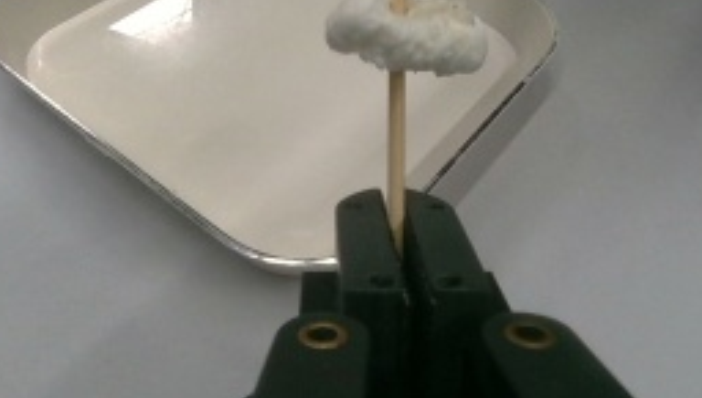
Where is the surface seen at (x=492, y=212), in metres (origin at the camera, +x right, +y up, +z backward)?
(0.042, -0.004, -0.180)

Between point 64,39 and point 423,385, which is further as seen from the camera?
point 64,39

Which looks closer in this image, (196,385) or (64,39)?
(196,385)

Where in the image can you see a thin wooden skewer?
[398, 135]

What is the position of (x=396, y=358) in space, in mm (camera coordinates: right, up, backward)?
(6, -20, -76)

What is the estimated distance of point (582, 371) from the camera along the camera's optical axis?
0.062m

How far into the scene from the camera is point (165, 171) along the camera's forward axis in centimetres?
17.2

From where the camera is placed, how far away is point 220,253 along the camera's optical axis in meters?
0.161

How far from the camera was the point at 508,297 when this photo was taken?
0.538 ft

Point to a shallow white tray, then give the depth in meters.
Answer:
[157, 83], 0.193 meters

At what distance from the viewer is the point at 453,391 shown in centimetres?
7.3

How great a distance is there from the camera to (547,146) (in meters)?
0.200

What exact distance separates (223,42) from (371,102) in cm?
5.8

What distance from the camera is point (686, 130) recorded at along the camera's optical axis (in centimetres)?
21.2

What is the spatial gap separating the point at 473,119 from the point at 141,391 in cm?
13.0

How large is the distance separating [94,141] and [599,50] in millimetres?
186

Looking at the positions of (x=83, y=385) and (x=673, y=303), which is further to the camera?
(x=673, y=303)

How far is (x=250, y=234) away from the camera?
0.163m

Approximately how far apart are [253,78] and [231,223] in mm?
59
